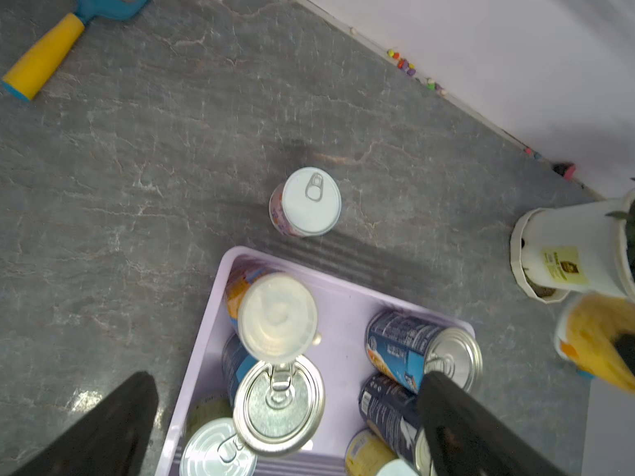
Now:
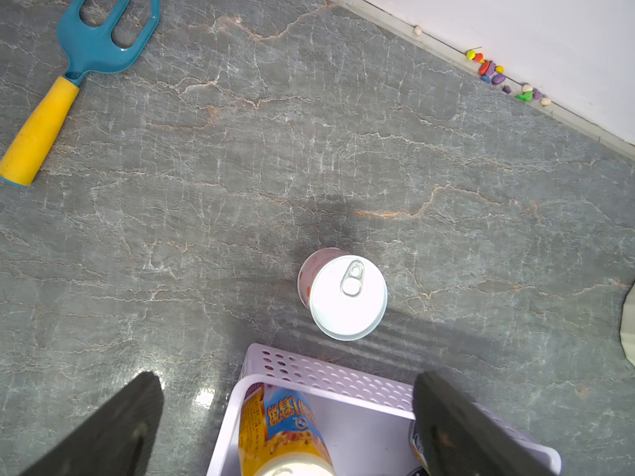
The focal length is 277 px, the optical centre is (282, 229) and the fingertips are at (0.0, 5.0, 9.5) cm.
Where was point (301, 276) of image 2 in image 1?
[271, 201]
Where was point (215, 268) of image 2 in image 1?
[198, 190]
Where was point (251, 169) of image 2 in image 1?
[230, 112]
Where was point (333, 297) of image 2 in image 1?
[300, 201]
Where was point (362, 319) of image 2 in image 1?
[323, 220]
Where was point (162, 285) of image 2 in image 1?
[150, 202]
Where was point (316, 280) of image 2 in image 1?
[286, 188]
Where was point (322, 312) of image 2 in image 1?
[292, 212]
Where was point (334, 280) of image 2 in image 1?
[300, 187]
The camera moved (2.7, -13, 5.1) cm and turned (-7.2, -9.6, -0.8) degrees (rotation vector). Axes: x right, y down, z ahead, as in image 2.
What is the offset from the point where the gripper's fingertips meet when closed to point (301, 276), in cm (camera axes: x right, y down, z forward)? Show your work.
Match in image 1: (271, 201)
Lens distortion: small
Corrected for the turn = (271, 201) rotated by (7.2, 9.6, 0.8) degrees = (319, 165)
Shift in y = 165 - 276 = -111 px
Pixels from centre = 165 - 229 = -64 px
Depth = (focal length * move down - pixels from centre * move ahead) / shift = (277 * (-13) - (-64) * 5.1) / (-111) = (-3601 - (-326.4)) / (-111) = -3274.6 / (-111) = 29.5 cm
Right of the camera ≈ 2.0 cm
Down from the camera ≈ 4.7 cm
From the fingertips = (right, down, depth) - fingertips = (2.0, 4.7, 29.5) - (0.0, 5.0, 9.5) = (2.0, -0.3, 20.0) cm
Would closing now pinch that exact spot? no
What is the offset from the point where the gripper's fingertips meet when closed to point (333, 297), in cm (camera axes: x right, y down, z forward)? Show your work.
Match in image 1: (300, 201)
Lens distortion: small
Corrected for the turn = (300, 201) rotated by (7.2, 9.6, 0.8) degrees = (349, 165)
Shift in y = 165 - 297 = -132 px
Pixels from centre = 165 - 229 = -64 px
Depth = (focal length * move down - pixels from centre * move ahead) / shift = (277 * (-13) - (-64) * 5.1) / (-132) = (-3601 - (-326.4)) / (-132) = -3274.6 / (-132) = 24.8 cm
Right of the camera ≈ 4.5 cm
Down from the camera ≈ 5.7 cm
From the fingertips = (right, down, depth) - fingertips = (4.5, 5.7, 24.8) - (0.0, 5.0, 9.5) = (4.5, 0.7, 15.3) cm
Would closing now pinch that exact spot? no
